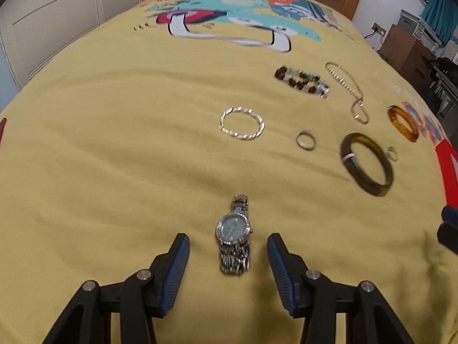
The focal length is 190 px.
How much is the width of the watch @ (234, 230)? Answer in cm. 2.4 centimeters
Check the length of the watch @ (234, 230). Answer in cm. 4.2 centimeters
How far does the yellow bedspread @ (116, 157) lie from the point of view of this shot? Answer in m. 0.140 meters
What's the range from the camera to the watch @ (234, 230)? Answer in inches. 4.9 inches
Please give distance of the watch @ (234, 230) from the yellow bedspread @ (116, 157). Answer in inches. 4.3 inches
